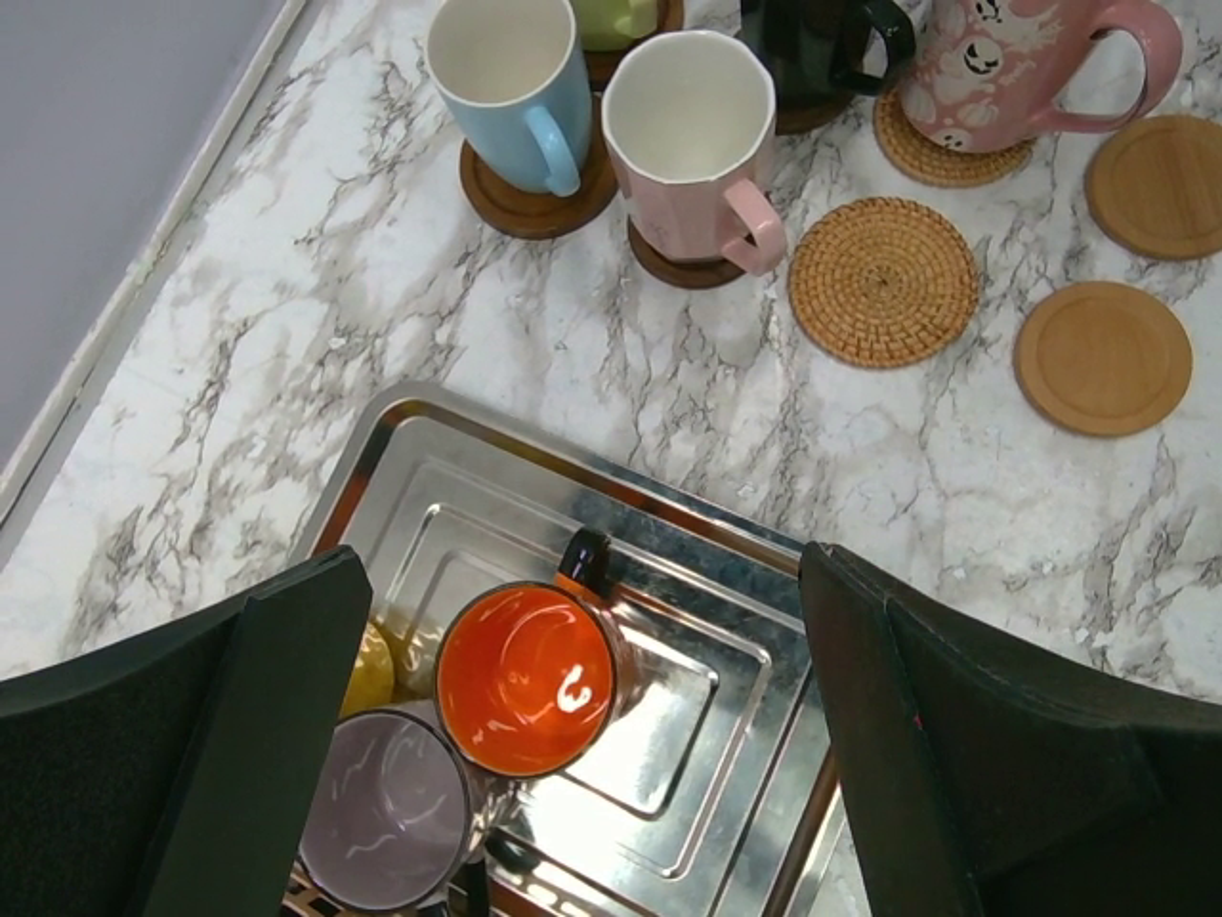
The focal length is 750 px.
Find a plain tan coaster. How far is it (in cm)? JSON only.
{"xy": [1104, 352], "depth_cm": 41.2}
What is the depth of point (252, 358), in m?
0.500
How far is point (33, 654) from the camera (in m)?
0.482
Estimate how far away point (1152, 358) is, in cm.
40.8
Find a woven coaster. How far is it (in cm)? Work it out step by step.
Position in the image: (884, 287)
Opposite edges: (800, 323), (965, 240)
Apparent size = sqrt((965 - 800)**2 + (323 - 240)**2) = 185 px
Actual size ~ 10.8 cm
Distance from the camera = focal length * actual size / apparent size = 750 * 10.8 / 185 = 43.8 cm
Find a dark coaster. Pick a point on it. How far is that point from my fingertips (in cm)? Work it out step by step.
Where the fingertips would meet: at (581, 561), depth ~ 14.9 cm
Dark coaster: at (690, 276), depth ~ 45.6 cm
Ahead = object depth - fingertip depth = 45.6 - 14.9 = 30.7 cm
Right of the fingertips ~ 5.1 cm
Down from the fingertips ~ -13.6 cm
Total distance = sqrt(ahead**2 + right**2 + down**2) = sqrt(30.7**2 + 5.1**2 + (-13.6)**2) = 34.0 cm
